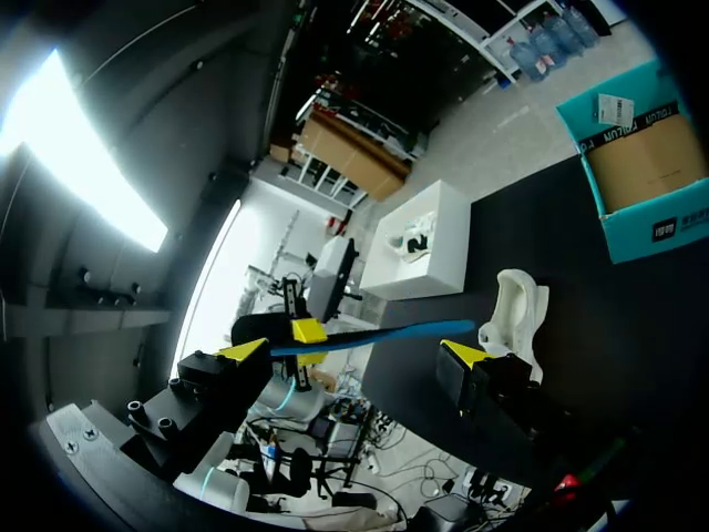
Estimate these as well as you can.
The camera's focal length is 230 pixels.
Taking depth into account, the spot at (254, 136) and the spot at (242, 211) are 1.7 m apart.
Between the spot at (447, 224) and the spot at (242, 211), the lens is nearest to the spot at (447, 224).
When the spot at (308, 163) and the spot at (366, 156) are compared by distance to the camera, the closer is the spot at (366, 156).
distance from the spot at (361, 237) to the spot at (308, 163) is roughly 1.9 m
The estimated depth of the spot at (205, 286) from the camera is 4.2 m.
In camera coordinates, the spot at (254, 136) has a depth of 4.1 m.
